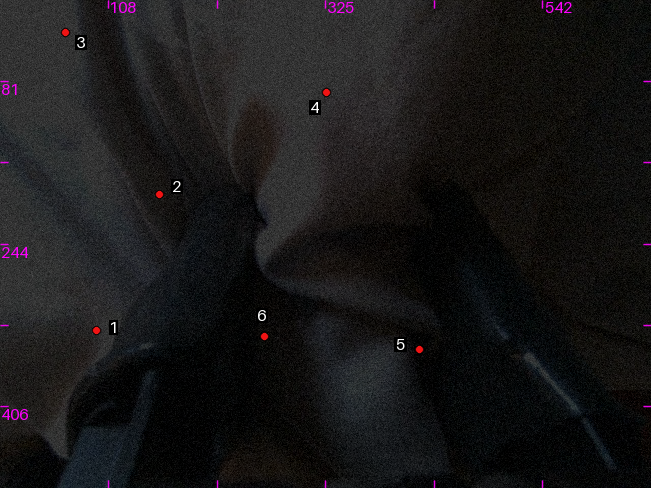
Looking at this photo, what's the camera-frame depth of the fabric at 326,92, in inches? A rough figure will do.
2
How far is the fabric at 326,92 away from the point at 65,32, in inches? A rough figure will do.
2
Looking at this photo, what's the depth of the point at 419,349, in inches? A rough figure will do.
3
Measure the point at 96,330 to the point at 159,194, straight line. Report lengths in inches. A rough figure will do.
1
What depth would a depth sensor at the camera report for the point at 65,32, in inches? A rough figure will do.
3
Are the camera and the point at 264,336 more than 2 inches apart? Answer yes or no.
yes
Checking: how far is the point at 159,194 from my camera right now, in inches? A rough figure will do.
3
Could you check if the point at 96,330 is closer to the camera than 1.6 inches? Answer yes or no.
no
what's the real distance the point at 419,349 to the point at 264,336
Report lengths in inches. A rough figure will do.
1
